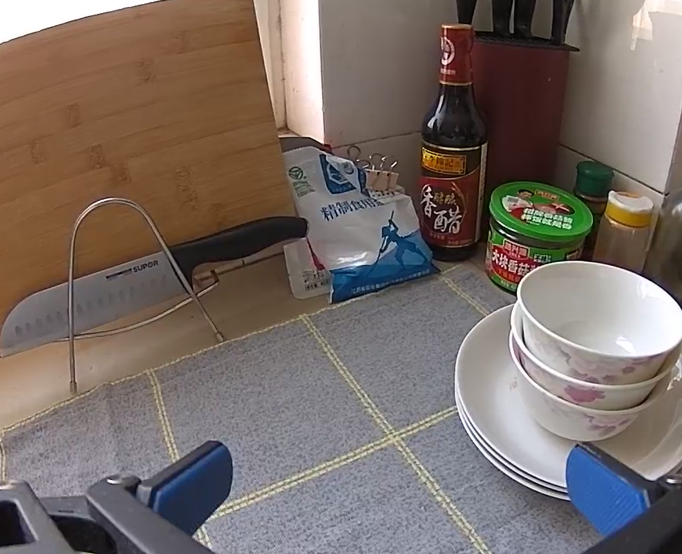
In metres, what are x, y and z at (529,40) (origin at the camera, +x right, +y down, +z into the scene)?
(0.194, -0.260, 0.489)

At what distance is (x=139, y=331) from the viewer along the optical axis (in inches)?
18.64

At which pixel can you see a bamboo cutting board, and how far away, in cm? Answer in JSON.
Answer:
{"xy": [81, 158], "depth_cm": 39.0}

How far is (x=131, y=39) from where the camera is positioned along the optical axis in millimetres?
391

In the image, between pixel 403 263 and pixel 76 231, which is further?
pixel 403 263

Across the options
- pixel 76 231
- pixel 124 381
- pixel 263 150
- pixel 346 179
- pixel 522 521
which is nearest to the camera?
pixel 522 521

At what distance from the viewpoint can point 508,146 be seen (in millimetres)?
515

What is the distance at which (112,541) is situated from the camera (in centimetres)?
8.7

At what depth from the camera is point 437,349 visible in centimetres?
42.8

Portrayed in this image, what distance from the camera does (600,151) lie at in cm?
51.2

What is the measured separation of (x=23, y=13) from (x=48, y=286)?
0.35 metres

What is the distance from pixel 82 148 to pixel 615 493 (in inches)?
17.12

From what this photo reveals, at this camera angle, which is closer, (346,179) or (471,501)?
(471,501)

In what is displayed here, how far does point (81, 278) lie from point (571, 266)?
38.0 cm

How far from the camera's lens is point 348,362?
42.3 cm

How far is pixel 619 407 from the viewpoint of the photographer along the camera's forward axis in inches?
10.47

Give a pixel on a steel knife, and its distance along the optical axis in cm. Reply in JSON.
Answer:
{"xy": [130, 289], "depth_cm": 42.1}

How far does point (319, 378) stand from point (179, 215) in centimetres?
18.8

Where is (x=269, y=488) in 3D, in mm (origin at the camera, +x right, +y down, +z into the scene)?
(-51, 140, 324)
